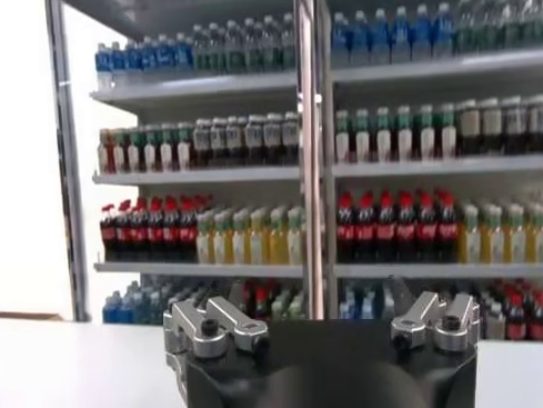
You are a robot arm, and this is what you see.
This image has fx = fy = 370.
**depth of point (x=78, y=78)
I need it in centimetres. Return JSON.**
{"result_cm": 226}

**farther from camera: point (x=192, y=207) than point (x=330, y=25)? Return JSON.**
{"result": true}

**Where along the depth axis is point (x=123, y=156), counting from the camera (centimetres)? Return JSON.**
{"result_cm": 154}

